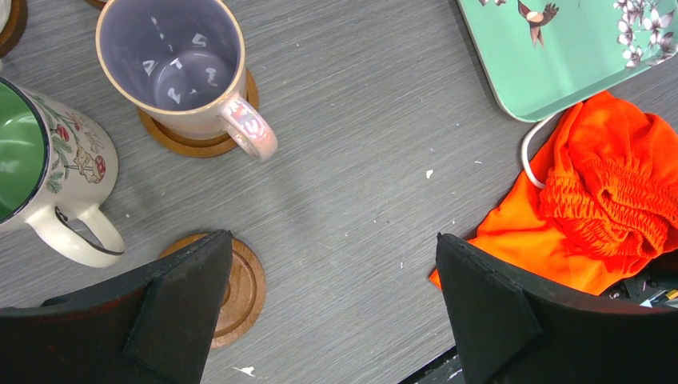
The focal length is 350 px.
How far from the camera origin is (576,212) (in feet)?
1.226

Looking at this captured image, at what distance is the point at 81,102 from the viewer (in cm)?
31.0

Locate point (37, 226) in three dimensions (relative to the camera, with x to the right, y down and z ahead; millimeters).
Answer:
(-191, 20, 216)

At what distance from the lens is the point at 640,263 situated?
1.334 ft

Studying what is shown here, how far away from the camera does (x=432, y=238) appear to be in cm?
38.9

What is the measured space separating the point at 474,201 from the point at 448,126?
91 mm

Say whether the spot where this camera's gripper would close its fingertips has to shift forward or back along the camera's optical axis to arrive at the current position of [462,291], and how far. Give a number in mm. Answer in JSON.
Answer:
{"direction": "back", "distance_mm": 33}

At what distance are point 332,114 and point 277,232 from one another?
135 mm

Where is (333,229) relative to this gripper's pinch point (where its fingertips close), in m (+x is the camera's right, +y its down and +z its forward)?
(-0.003, 0.019, 0.214)

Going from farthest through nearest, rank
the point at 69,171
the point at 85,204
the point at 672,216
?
the point at 672,216
the point at 85,204
the point at 69,171

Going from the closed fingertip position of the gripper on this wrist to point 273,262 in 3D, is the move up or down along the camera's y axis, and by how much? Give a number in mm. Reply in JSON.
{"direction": "down", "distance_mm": 51}

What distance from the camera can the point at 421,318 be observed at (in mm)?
386

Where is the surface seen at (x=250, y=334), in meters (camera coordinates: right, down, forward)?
(-0.088, 0.140, 0.343)

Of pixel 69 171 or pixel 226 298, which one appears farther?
pixel 226 298

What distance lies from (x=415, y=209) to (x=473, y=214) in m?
0.074

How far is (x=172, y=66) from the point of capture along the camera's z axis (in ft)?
1.055

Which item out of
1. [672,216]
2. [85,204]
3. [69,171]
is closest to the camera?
[69,171]

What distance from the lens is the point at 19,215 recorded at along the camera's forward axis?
20.5 centimetres

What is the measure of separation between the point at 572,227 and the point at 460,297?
35.4 centimetres

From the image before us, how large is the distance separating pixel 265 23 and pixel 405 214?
0.248 meters

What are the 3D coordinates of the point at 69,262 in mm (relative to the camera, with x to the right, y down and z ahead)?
(-241, 61, 307)

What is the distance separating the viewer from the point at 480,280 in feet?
0.332

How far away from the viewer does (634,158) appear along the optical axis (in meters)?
0.387

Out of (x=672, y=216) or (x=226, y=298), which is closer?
(x=226, y=298)

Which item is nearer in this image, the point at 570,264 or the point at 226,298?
the point at 226,298

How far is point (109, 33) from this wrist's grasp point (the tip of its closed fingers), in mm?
190

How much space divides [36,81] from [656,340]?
41.9 centimetres
